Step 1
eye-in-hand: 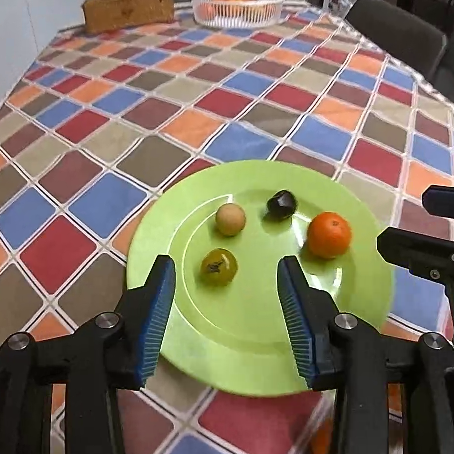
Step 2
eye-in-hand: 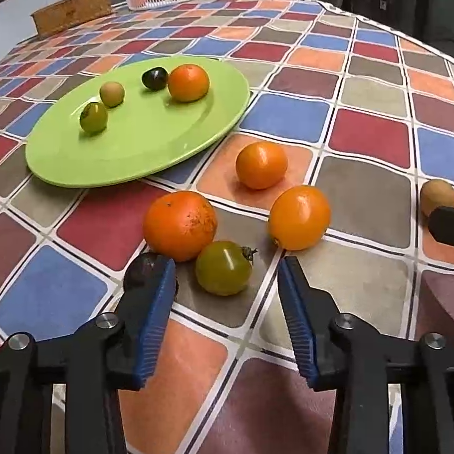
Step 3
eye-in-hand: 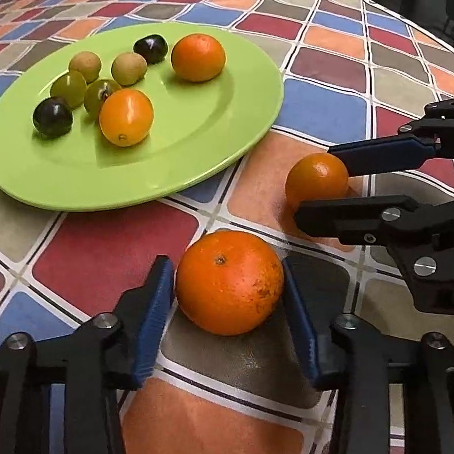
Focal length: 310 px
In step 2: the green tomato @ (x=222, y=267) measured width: 1 inch
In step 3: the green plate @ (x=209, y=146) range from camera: 6 inches
